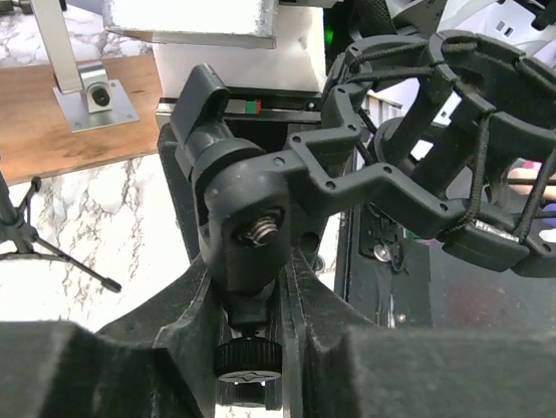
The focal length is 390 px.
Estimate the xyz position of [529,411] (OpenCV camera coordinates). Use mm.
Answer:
(19, 15, 30)

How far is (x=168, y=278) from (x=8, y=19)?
58.0 centimetres

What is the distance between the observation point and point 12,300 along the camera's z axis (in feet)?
1.36

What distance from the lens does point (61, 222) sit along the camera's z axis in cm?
48.4

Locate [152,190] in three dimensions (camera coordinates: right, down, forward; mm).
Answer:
(-176, -26, 549)

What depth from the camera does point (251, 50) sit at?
4.99 inches

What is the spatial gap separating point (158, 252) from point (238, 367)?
410 millimetres

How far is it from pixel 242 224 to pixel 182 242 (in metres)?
0.44

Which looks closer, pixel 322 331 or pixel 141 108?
pixel 322 331

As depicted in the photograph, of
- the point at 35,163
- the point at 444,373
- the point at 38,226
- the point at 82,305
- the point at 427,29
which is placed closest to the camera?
the point at 444,373

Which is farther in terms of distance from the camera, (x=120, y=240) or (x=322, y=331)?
(x=120, y=240)

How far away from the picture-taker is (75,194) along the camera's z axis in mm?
512

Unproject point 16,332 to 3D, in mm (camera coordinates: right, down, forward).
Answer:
(-22, 11, 33)

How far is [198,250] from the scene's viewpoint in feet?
0.51

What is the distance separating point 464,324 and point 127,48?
730mm

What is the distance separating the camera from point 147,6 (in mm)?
87

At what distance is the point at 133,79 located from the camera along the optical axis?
655mm

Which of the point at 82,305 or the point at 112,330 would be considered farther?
the point at 82,305

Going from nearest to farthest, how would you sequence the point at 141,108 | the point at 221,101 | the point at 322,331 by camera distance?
the point at 322,331, the point at 221,101, the point at 141,108

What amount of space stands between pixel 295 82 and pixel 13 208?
0.36m

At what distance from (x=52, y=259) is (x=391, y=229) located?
0.47 meters

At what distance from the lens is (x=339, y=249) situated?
575mm

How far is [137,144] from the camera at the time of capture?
0.58m
